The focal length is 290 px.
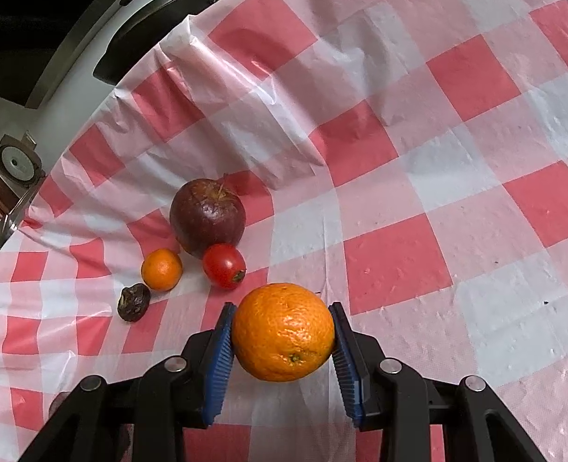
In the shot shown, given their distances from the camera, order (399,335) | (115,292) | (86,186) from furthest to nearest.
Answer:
(115,292) > (86,186) > (399,335)

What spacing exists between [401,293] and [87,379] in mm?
137

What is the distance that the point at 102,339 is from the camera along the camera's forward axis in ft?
0.87

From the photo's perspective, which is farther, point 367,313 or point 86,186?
point 86,186

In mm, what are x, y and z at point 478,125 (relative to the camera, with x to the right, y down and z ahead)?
(135, -75, 157)

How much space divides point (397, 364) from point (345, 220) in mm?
129

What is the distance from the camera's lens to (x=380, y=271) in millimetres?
150

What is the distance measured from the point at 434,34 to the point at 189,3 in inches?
15.81

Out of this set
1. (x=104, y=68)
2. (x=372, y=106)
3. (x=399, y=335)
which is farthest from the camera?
(x=104, y=68)

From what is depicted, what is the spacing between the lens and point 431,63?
15.9cm

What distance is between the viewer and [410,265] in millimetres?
141

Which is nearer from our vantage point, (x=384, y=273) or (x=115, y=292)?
(x=384, y=273)

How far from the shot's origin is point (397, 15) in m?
0.14

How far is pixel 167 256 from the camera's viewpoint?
0.25m

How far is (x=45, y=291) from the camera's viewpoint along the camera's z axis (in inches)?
10.54

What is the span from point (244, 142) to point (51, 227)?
1.005ft

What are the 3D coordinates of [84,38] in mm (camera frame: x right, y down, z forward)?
(-607, -596, 567)

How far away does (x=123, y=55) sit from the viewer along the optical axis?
374 millimetres

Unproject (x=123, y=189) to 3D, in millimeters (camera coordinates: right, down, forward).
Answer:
(-162, -43, 257)

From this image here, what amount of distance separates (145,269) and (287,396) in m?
0.18

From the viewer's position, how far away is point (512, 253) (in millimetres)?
109

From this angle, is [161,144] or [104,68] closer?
[161,144]

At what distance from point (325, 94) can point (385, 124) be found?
0.169 ft
